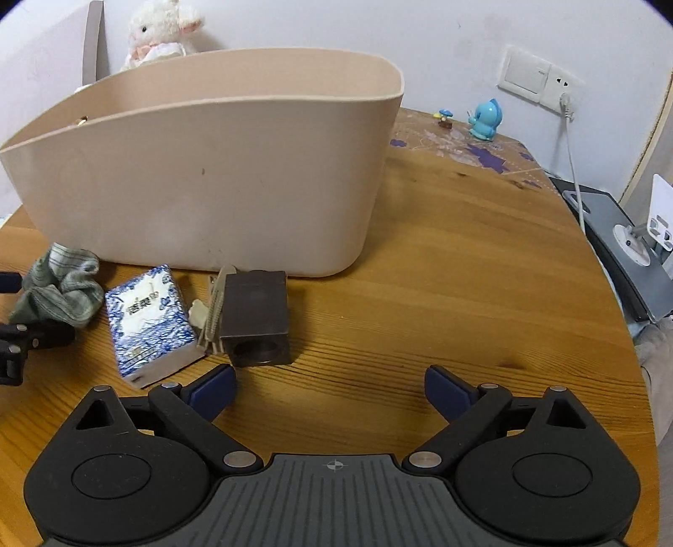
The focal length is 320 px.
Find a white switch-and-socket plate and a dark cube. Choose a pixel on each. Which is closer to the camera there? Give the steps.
White switch-and-socket plate: pixel (529, 76), depth ≈ 36.5 cm
Dark cube: pixel (255, 316), depth ≈ 14.6 cm
Compare the depths: 14.6 < 36.5
Answer: dark cube
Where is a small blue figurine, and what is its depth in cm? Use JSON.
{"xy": [487, 118], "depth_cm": 39.1}
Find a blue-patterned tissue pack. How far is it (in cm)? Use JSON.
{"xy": [152, 335], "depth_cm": 14.5}
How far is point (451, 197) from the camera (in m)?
0.288
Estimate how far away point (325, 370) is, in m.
0.165
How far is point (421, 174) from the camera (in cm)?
30.9
